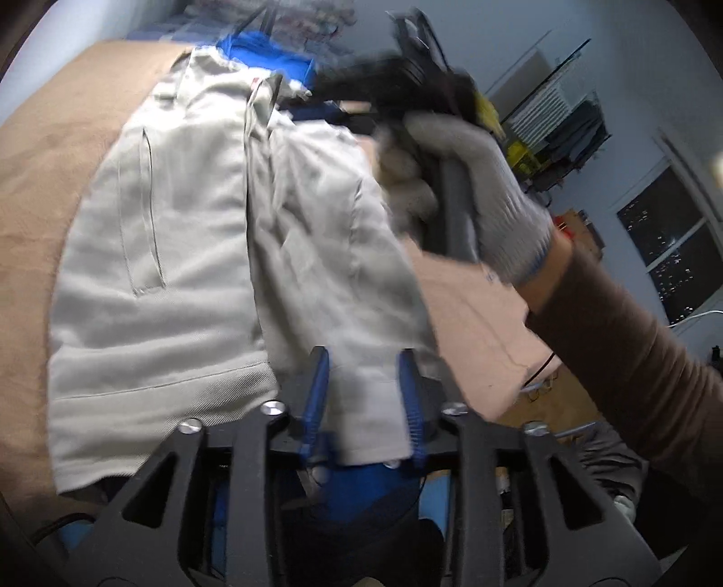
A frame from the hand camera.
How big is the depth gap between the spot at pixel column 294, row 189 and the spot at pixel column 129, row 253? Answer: By about 0.117 m.
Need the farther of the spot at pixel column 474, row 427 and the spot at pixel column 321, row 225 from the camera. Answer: That's the spot at pixel column 321, row 225.
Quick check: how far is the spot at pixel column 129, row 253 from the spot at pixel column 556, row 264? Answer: Best guess: 0.290 m.
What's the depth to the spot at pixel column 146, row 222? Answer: It's about 0.148 m away.
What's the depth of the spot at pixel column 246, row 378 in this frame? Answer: The camera is 0.147 m from the spot at pixel column 246, row 378.
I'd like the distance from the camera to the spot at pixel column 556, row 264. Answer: About 0.161 m.
